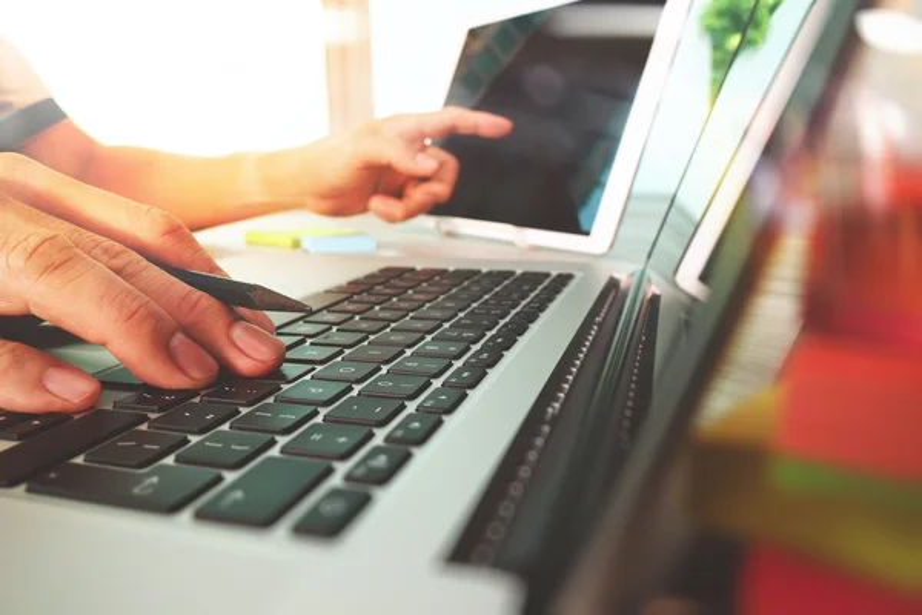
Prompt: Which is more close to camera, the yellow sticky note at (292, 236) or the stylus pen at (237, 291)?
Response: the stylus pen

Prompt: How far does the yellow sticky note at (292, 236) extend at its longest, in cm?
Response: 6 cm

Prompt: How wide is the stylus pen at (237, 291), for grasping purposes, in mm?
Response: 8 mm

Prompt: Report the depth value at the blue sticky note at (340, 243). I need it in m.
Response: 0.55 m

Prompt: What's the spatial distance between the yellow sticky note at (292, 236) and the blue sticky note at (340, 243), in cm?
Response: 3 cm

